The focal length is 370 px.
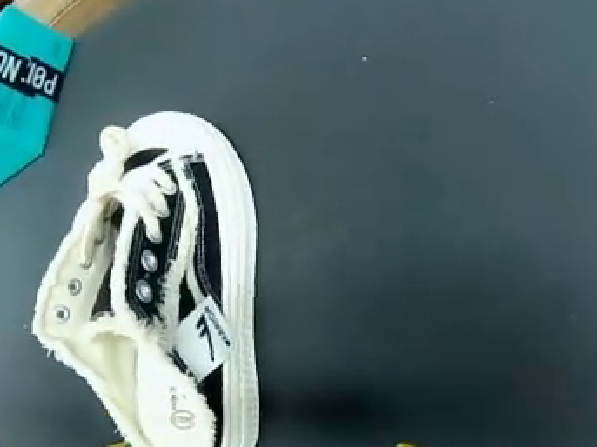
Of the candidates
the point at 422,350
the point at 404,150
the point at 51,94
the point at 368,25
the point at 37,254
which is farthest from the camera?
the point at 51,94

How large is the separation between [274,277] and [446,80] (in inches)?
7.18

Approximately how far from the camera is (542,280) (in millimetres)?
176

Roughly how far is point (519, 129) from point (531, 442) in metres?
0.189

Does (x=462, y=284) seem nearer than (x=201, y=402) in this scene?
No

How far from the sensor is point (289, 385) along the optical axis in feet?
0.687

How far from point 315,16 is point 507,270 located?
0.248 metres

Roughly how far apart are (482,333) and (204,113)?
0.262 meters

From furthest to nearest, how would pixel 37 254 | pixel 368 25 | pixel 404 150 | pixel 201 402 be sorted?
pixel 37 254, pixel 368 25, pixel 404 150, pixel 201 402

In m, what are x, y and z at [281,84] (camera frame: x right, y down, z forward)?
(-0.011, -0.111, 0.274)

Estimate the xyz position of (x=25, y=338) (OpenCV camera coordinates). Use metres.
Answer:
(-0.317, 0.117, 0.323)

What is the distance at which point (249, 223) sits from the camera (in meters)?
0.240

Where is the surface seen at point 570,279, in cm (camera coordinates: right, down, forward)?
(16.0, 2.1, 17.0)

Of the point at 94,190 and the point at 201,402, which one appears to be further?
the point at 94,190

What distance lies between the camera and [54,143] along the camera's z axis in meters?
0.390

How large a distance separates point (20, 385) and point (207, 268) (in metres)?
0.335

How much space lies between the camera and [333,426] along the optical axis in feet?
0.632

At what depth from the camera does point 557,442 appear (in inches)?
5.67

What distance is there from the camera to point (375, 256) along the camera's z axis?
0.214 meters

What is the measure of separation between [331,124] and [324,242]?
84 mm

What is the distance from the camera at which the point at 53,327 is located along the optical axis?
17.1 centimetres

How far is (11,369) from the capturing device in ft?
1.064

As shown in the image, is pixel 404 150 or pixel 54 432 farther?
pixel 54 432
